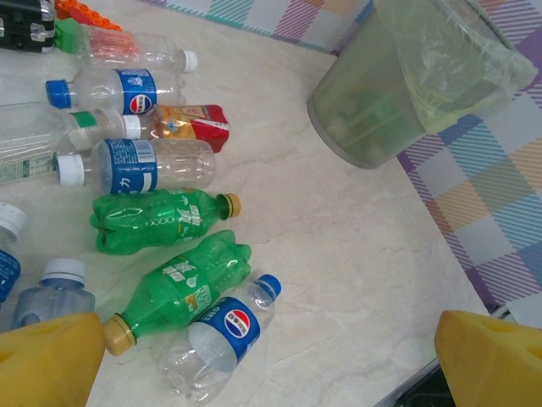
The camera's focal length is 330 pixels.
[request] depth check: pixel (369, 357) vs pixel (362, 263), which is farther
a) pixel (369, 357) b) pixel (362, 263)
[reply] b
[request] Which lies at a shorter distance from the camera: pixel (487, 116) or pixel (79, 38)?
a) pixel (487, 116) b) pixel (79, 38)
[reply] b
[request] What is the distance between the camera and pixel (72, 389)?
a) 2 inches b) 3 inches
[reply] b
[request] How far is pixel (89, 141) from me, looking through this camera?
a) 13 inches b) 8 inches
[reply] a
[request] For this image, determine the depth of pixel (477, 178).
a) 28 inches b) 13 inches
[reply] a
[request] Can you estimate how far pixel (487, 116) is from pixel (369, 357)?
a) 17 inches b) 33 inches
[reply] a
